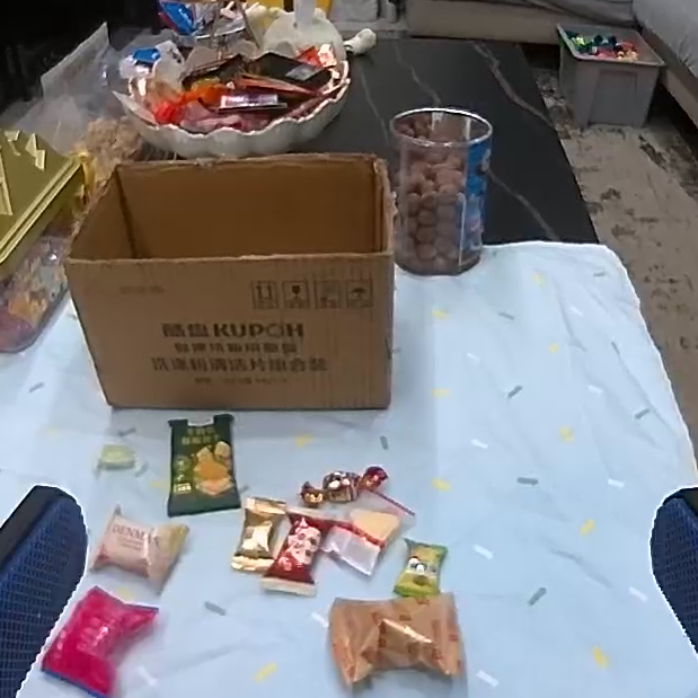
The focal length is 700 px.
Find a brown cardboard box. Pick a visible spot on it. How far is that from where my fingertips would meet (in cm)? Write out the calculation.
Where the fingertips would meet: at (374, 476), depth ≈ 12.9 cm
Brown cardboard box: at (223, 284), depth ≈ 46.3 cm
Ahead = object depth − fingertip depth = 46.3 − 12.9 = 33.4 cm
Right of the fingertips ≈ -9.9 cm
Down from the fingertips ≈ -3.6 cm
Distance = √(ahead² + right² + down²) = √(33.4² + (-9.9)² + (-3.6)²) = 35.0 cm
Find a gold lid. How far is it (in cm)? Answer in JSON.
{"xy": [5, 177], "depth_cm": 58.6}
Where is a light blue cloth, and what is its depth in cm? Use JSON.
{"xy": [530, 436], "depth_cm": 51.9}
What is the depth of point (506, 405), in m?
0.548
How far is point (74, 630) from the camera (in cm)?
36.3
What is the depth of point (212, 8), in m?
1.162
